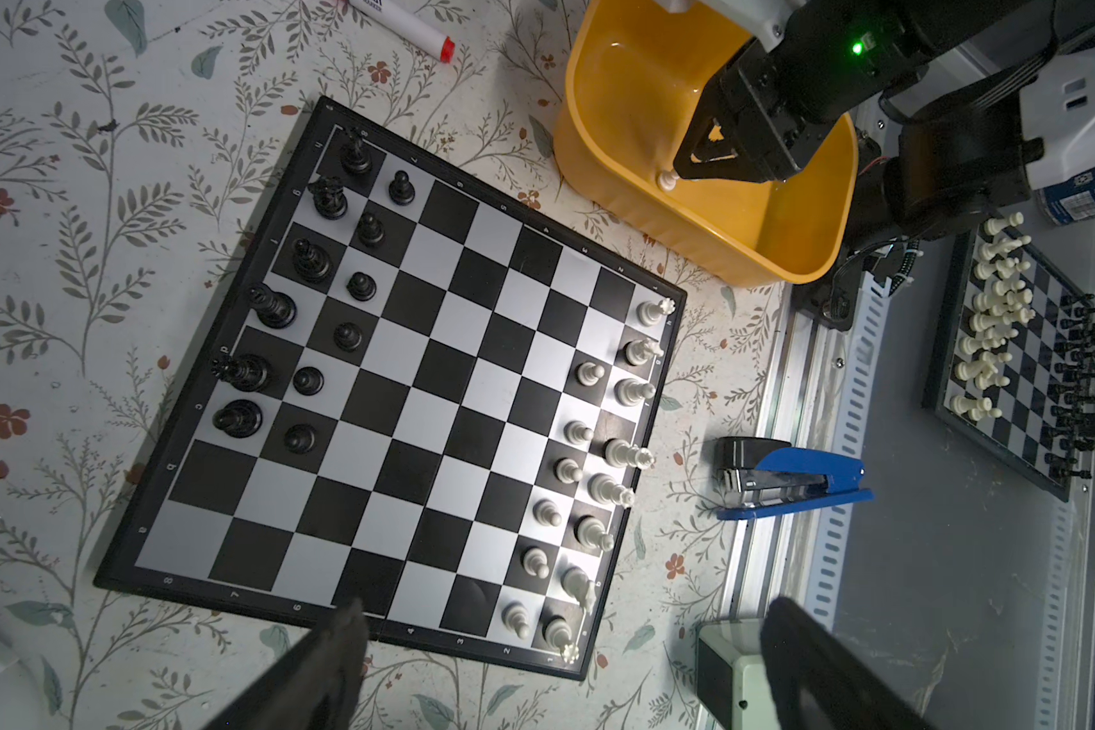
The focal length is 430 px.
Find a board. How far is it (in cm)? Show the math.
Pixel: (394, 516)
Edge pixels: (205, 338), (623, 531)
Span in pixels = sqrt((623 - 205)**2 + (531 - 338)**2) = 460 px
True span ~ 28.7 cm
Distance = focal length * true span / span in pixels = 430 * 28.7 / 460 = 26.8 cm
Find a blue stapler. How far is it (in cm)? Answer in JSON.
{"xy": [783, 479], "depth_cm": 36.0}
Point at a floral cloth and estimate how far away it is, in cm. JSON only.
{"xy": [129, 107], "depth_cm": 24.8}
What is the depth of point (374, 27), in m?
0.297
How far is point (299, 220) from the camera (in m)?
0.259
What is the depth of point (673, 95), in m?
0.375
